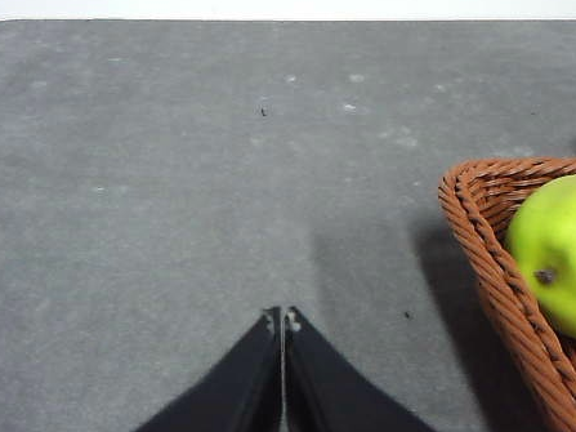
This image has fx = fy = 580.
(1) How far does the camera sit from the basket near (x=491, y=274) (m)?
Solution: About 0.232 m
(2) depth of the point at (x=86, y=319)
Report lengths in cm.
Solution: About 29.5 cm
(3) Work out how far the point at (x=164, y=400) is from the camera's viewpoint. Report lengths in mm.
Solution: About 255 mm
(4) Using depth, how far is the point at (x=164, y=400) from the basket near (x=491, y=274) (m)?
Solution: About 0.147 m
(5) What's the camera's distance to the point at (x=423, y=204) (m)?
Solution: About 0.390 m
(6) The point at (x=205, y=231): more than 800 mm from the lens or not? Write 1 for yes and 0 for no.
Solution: 0
